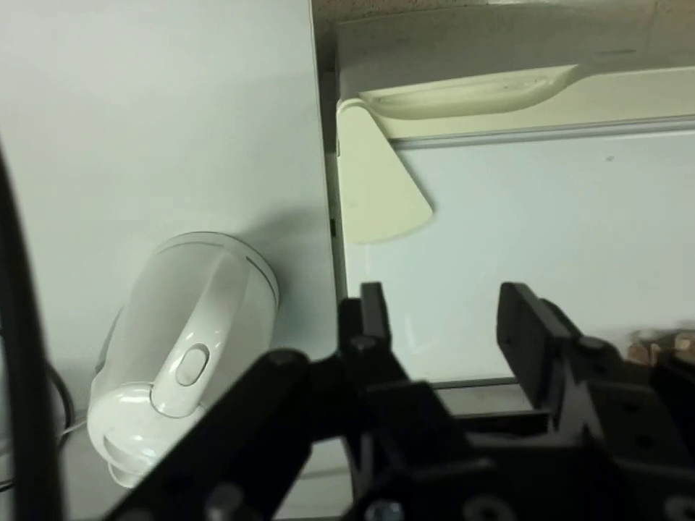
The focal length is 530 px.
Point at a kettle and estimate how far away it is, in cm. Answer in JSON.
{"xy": [190, 333], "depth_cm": 39.2}
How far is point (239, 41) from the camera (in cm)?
50.0
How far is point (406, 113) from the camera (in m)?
0.400
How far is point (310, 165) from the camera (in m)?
0.553
